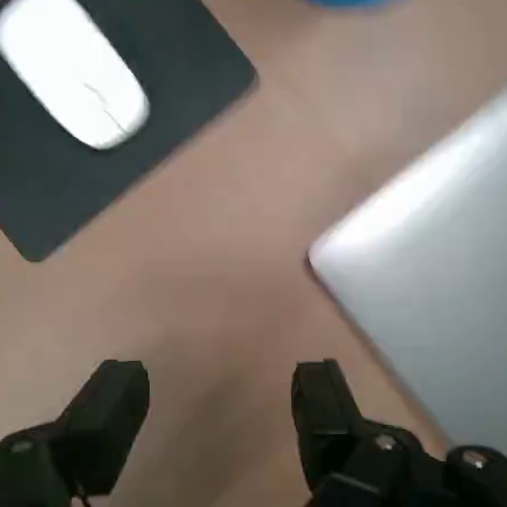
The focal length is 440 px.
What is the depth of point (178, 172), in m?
0.304
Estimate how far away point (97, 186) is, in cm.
30.5
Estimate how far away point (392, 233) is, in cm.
30.0
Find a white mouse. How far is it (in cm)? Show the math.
Pixel: (72, 63)
Endpoints: (34, 96), (108, 39)
Span in pixels = √((108 − 34)² + (96 − 39)²) = 93 px
Physical span ≈ 6.1 cm
Distance from the camera = focal length × physical span / span in pixels = 440 × 6.1 / 93 = 28.9 cm
